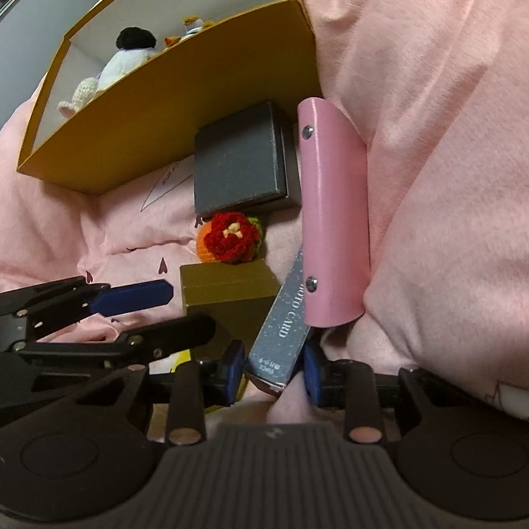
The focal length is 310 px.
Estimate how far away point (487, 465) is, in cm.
4.1
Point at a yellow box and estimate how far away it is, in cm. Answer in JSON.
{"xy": [183, 91], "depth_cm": 17.9}
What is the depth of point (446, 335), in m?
0.08
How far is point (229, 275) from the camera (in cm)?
19.3
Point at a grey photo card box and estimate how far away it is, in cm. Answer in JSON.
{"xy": [284, 332], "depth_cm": 12.6}
